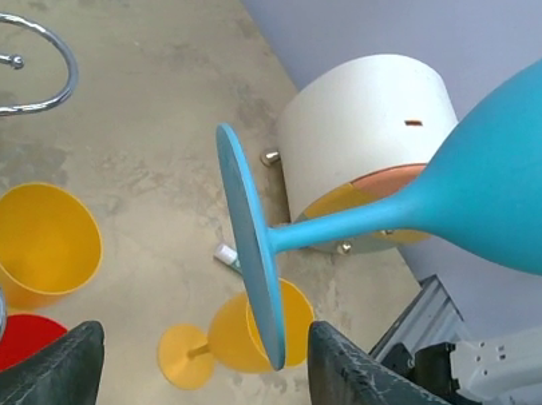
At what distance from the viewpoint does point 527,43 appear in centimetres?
77.3

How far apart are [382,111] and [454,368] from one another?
1.060 feet

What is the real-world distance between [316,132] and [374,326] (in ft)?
1.08

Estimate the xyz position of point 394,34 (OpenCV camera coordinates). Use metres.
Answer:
(0.195, -0.268, 0.870)

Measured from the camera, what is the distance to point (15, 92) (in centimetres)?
58.2

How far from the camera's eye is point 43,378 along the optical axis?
9.4cm

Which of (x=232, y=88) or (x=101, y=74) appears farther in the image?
(x=232, y=88)

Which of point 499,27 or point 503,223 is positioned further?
point 499,27

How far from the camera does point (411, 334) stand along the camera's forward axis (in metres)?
0.85

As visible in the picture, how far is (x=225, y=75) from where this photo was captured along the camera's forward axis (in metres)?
0.84

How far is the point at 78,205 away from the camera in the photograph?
388 millimetres

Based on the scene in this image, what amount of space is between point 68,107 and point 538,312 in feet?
2.63

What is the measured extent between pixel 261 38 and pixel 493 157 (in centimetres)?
84.5

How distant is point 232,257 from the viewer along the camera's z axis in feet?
2.17

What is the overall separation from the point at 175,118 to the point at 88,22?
0.561ft

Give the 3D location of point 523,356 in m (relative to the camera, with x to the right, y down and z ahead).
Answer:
(0.278, 0.170, 0.578)

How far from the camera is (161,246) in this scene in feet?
2.03

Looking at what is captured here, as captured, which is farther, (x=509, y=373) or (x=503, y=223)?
(x=509, y=373)

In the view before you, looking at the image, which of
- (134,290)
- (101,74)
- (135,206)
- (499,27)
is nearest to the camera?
(134,290)

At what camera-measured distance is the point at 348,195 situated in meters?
0.63

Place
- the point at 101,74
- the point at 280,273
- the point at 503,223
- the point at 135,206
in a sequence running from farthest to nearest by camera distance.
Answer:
the point at 280,273 > the point at 101,74 > the point at 135,206 > the point at 503,223

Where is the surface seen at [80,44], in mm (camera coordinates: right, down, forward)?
(-248, -205, 676)

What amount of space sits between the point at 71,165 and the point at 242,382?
327 millimetres
